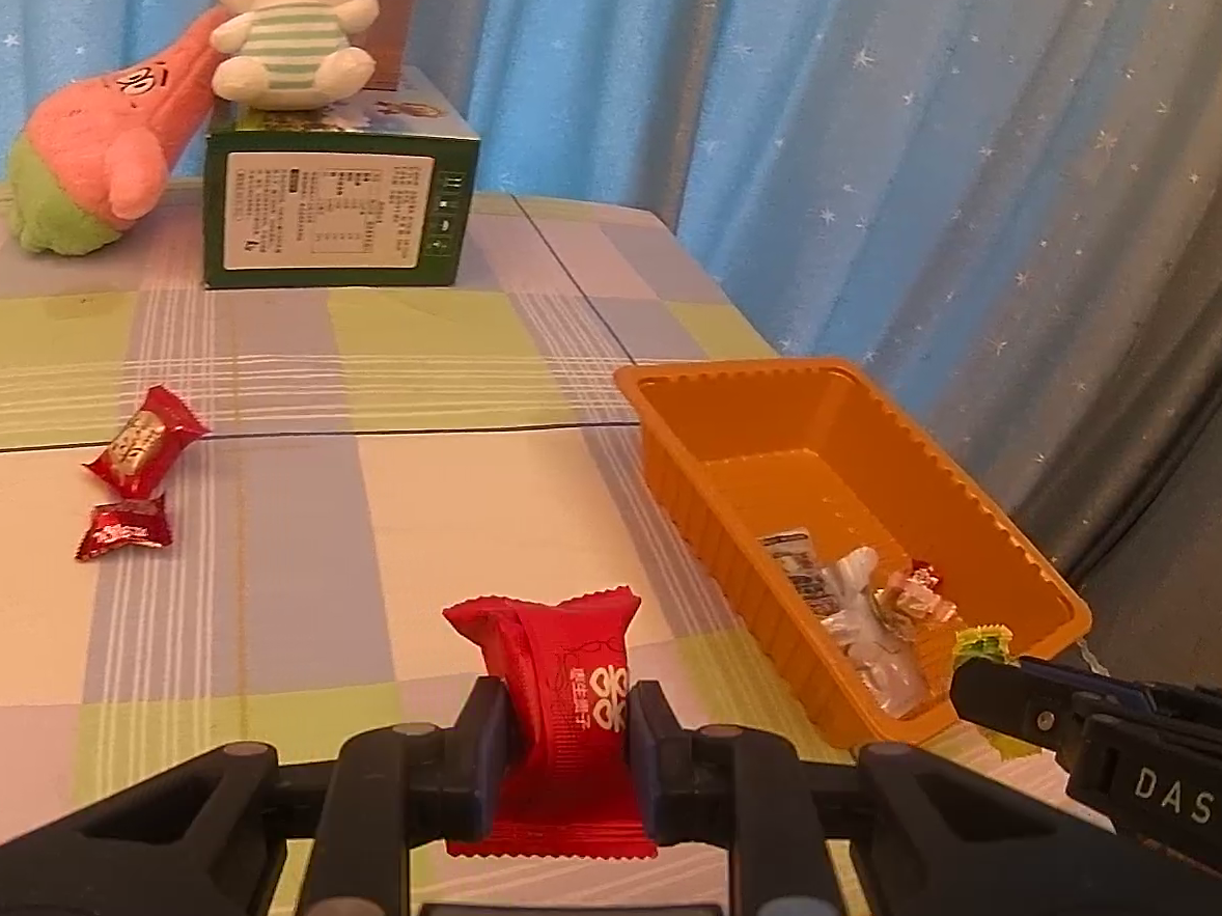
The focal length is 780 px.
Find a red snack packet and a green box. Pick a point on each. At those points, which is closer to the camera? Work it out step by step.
Red snack packet: pixel (567, 683), depth ≈ 15.1 cm
Green box: pixel (339, 205), depth ≈ 52.5 cm
Depths: 15.1 < 52.5
Closer to the camera: red snack packet
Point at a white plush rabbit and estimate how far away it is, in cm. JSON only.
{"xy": [293, 8], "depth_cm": 44.3}
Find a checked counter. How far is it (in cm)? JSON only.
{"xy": [344, 496], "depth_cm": 41.8}
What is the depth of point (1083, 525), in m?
1.203
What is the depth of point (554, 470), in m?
0.479
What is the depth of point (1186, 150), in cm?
73.8
